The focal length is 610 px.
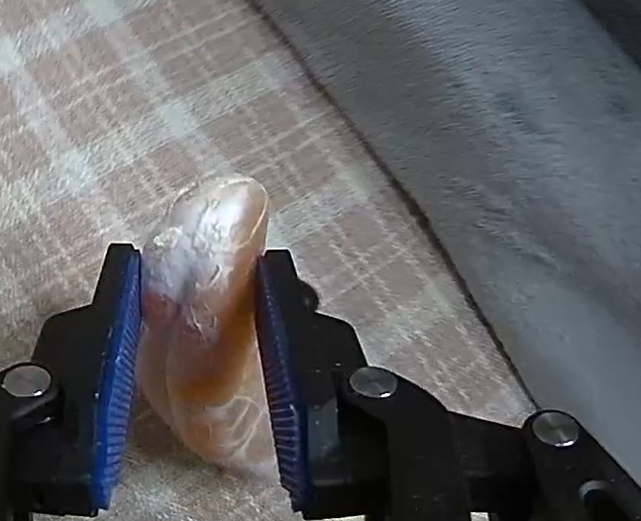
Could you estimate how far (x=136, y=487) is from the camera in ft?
0.578

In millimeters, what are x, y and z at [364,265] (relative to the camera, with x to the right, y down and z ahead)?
(15, 2, 207)

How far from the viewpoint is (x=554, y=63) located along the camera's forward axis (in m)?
0.158

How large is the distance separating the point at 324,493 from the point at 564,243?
0.124 metres

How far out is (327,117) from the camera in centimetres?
20.9

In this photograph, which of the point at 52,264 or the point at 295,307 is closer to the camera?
the point at 295,307

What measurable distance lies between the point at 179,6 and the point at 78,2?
1.43 inches

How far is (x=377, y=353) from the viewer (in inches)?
8.07

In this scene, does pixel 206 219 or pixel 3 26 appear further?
pixel 3 26

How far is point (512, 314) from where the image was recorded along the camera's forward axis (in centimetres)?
19.1

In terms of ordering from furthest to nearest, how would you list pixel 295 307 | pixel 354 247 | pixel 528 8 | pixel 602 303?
pixel 354 247
pixel 602 303
pixel 528 8
pixel 295 307

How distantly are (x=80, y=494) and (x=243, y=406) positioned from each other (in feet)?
0.185

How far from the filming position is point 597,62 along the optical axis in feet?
0.522

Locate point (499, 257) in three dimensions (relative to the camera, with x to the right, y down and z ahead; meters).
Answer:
(0.054, 0.001, 0.181)

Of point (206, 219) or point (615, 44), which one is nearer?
point (206, 219)

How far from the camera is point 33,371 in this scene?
0.259 feet

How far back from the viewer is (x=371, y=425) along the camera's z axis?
0.081m

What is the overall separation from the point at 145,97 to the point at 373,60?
0.077 m

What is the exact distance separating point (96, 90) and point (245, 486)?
0.139 metres

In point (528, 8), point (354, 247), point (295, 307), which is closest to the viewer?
point (295, 307)

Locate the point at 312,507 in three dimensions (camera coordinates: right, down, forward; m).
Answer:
(0.000, 0.032, 0.074)

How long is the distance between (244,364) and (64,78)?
12.2cm

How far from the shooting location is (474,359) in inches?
8.52
